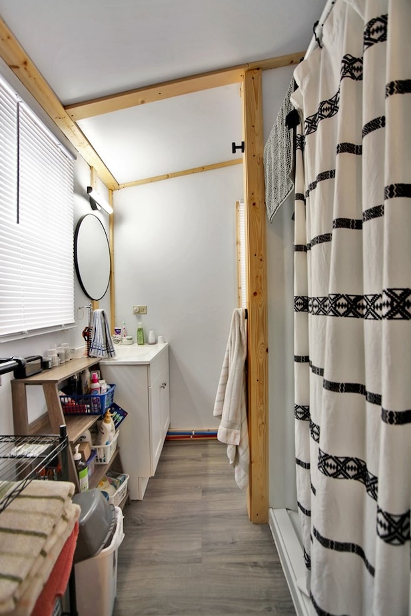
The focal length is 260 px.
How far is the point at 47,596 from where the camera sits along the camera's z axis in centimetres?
61

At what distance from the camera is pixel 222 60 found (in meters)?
1.31

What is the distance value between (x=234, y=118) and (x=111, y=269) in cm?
158

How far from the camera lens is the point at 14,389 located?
1.11m

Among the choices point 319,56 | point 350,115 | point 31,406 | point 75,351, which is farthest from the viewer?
point 75,351

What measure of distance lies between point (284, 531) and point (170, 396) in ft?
4.52

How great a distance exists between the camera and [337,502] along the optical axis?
70 centimetres

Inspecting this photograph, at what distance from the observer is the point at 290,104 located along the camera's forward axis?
105cm

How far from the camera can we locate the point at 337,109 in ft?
2.54

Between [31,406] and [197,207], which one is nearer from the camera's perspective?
[31,406]

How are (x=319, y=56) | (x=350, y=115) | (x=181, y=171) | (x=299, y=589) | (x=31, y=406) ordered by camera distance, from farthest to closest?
(x=181, y=171)
(x=31, y=406)
(x=299, y=589)
(x=319, y=56)
(x=350, y=115)

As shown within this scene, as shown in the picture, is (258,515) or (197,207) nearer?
(258,515)

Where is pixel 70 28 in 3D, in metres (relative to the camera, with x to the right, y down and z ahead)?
(-0.56, -1.17, 1.05)

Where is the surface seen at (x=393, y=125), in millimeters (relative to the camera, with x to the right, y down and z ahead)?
(400, -390, 546)

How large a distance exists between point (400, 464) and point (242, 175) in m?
2.46

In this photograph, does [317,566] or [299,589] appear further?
[299,589]

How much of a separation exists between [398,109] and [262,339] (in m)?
1.05

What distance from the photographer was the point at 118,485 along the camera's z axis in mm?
1526

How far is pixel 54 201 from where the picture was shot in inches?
58.2

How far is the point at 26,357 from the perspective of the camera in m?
1.19

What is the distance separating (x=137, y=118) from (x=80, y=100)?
1.10 feet

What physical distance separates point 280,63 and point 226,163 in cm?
106

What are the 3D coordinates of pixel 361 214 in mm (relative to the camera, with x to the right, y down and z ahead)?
(421, -253, 696)
